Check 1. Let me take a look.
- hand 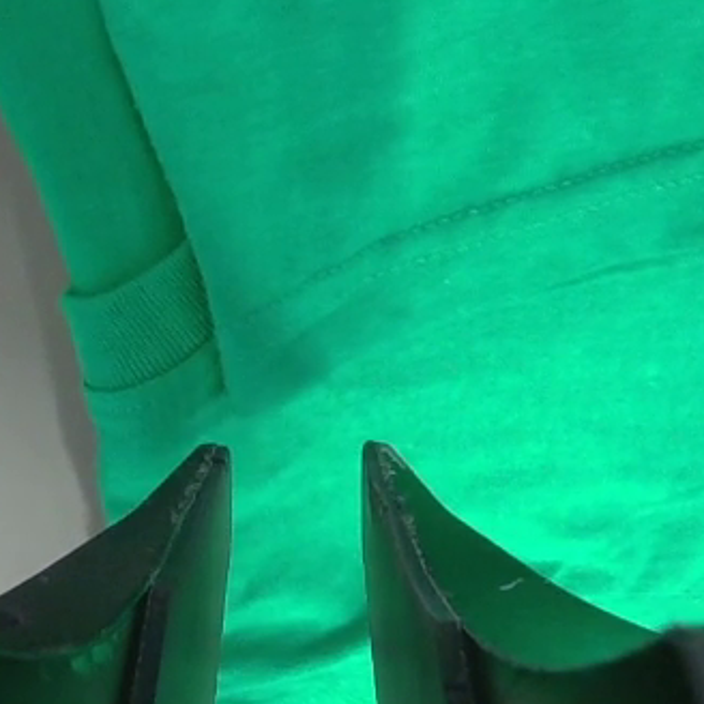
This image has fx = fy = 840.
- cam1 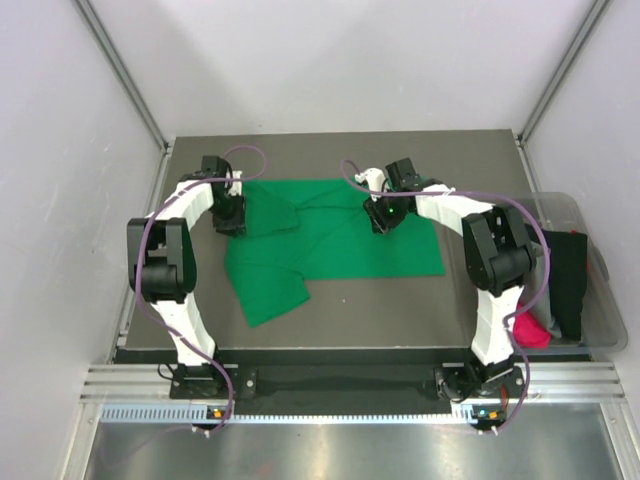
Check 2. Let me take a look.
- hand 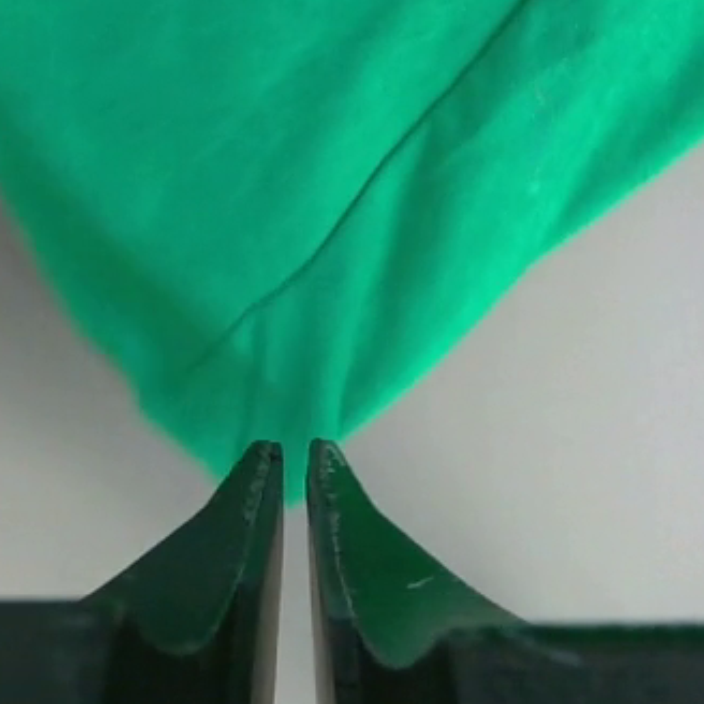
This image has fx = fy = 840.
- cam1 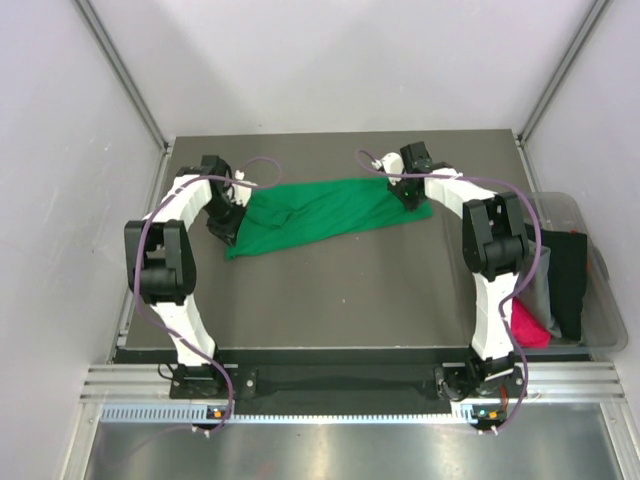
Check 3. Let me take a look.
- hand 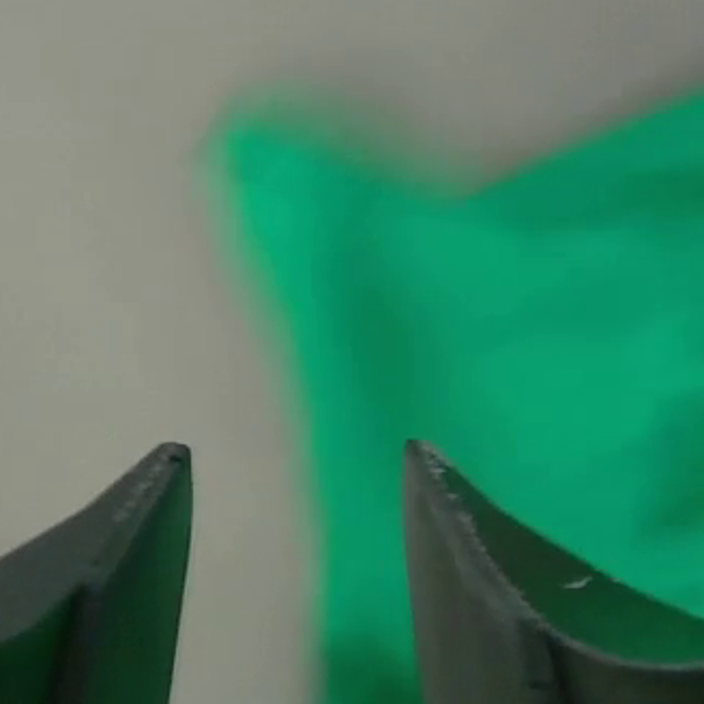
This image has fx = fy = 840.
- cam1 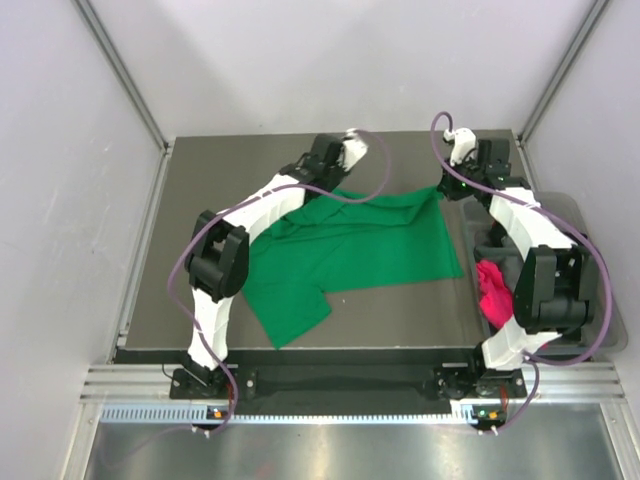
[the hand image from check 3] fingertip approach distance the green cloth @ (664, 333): 6.6 centimetres.
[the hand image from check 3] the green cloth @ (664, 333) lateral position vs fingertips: 9.8 centimetres to the right.
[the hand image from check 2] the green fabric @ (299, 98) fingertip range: 6.4 centimetres.
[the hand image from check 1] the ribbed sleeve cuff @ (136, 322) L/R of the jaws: Left.
